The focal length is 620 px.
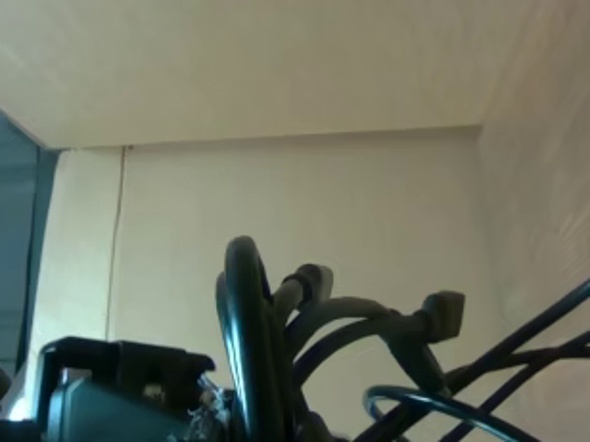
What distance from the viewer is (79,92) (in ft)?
3.110

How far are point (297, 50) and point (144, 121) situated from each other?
1.124 feet

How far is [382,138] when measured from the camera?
1172 millimetres

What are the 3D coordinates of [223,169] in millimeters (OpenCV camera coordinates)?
(-141, -101, 1211)

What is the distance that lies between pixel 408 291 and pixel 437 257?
7.9cm

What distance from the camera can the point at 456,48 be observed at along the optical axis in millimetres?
837

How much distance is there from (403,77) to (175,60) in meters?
0.329

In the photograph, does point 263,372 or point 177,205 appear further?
point 177,205

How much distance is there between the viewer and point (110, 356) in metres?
0.209

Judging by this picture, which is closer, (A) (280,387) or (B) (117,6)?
(A) (280,387)

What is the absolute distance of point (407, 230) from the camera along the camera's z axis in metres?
1.108

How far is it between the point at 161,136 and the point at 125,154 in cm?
17.5

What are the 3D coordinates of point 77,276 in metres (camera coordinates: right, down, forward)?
(-0.423, 0.108, 1.198)

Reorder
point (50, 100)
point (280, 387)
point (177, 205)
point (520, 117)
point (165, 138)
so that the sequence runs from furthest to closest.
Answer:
point (177, 205) > point (165, 138) > point (50, 100) > point (520, 117) > point (280, 387)

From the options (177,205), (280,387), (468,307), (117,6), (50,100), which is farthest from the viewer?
(177,205)

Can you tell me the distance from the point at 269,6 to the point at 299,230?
0.488 metres

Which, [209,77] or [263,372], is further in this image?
[209,77]

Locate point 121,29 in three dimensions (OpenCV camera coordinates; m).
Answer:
(-0.220, -0.243, 0.779)

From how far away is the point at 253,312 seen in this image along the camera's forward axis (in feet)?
0.323

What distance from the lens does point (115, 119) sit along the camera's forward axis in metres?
1.043

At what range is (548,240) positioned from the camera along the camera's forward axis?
760 millimetres

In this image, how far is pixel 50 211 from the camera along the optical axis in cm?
124.4

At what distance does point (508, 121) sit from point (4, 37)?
0.690 meters
